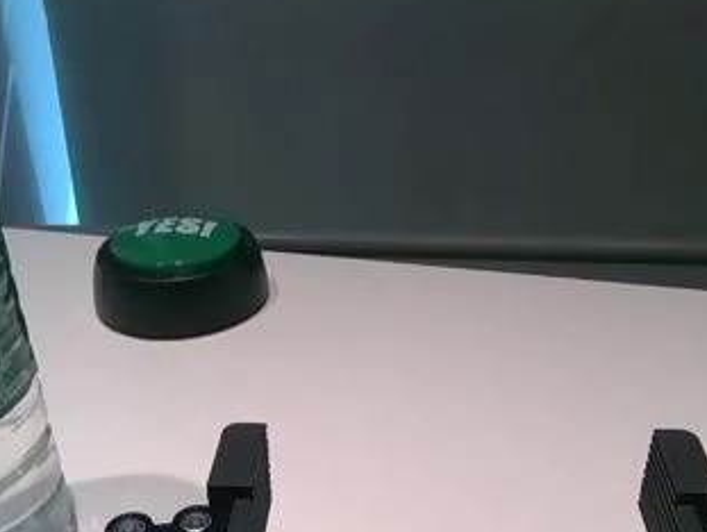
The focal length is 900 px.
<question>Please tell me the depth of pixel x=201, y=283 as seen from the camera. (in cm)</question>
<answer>42.5 centimetres.</answer>
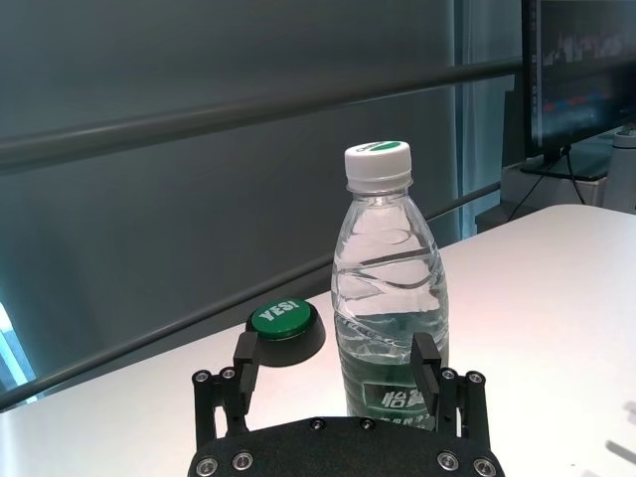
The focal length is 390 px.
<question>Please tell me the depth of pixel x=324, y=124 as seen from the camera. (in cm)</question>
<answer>107.7 centimetres.</answer>
